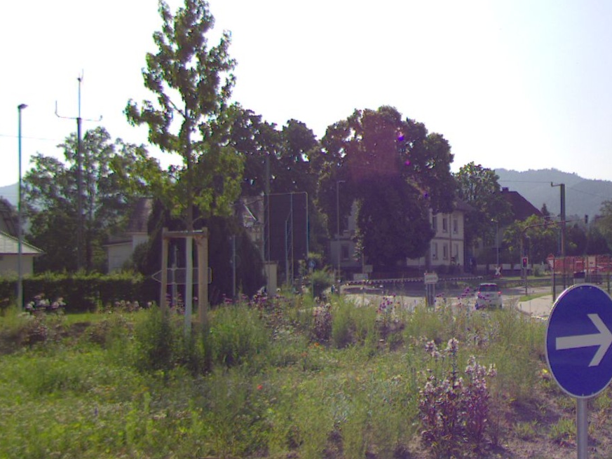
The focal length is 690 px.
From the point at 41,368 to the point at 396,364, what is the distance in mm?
4958

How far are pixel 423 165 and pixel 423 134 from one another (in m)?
3.52

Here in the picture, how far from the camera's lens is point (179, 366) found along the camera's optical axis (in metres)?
10.4

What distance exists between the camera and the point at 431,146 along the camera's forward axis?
71.1 m

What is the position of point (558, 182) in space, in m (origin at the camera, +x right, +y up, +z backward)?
(26.83, 4.94, -70.34)

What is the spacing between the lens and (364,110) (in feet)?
238

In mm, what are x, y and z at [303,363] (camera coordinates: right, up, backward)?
(-13, -1875, -10206)

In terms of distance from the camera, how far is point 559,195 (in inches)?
2765

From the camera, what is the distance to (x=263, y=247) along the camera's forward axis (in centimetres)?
4490

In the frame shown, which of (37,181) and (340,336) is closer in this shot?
(340,336)

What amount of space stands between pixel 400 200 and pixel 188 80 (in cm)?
6292

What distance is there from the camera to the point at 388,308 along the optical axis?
13947mm

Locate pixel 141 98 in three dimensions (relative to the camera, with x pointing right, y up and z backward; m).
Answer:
(-2.37, 1.88, -11.16)

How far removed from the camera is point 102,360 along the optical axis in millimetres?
10880

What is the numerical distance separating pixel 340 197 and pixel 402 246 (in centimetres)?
821

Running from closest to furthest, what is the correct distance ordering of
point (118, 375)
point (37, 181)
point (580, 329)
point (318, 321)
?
point (580, 329) → point (118, 375) → point (318, 321) → point (37, 181)

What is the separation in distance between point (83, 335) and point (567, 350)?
1271 cm

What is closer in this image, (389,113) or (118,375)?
(118,375)

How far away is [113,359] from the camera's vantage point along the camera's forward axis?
10.7 metres

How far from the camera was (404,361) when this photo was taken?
28.3ft

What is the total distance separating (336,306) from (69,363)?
15.8 feet

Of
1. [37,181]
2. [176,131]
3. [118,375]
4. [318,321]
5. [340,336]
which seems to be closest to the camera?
[118,375]
